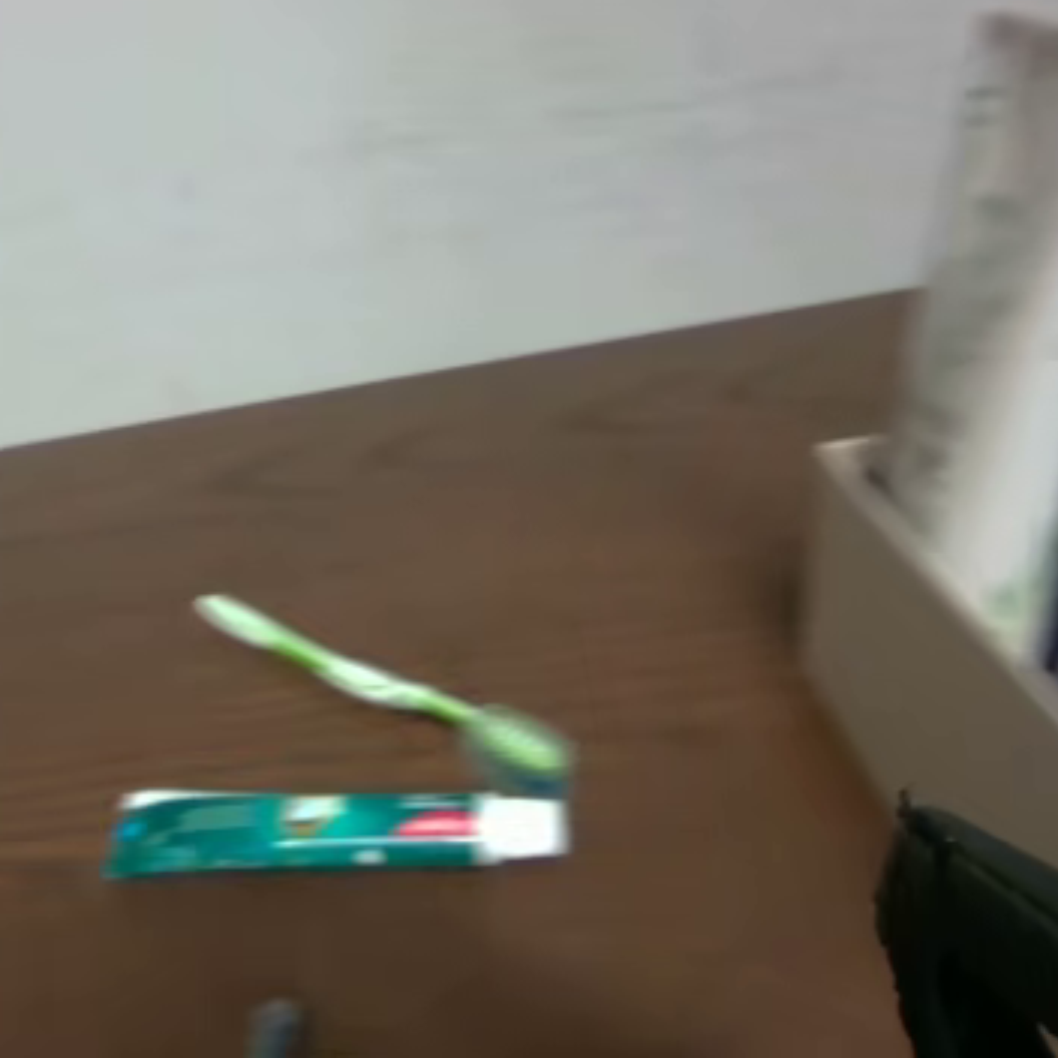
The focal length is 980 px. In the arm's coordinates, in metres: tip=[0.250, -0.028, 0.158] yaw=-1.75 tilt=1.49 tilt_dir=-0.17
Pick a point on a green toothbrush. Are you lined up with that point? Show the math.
Green toothbrush: at (524, 755)
Going straight down, the gripper lands: below the image
Offset right in the image ≈ 0.027 m
Offset up in the image ≈ 0.163 m
Image right, in the arm's axes = (cos(yaw), sin(yaw)) = (cos(-1.75), sin(-1.75)) = (-0.178, -0.984)
Image up, in the arm's axes = (-sin(yaw), cos(yaw)) = (0.984, -0.178)
Move = offset right × image right + offset up × image up = 0.027 × (-0.178, -0.984) + 0.163 × (0.984, -0.178) = (0.156, -0.056) m
New position = tip + move = (0.250, -0.028) + (0.156, -0.056) = (0.406, -0.084) m
Distance to move = √(0.156² + (-0.056)²) = 0.166 m
Lined up (within 0.02 m)? 0.166 ≥ 0.02, so no
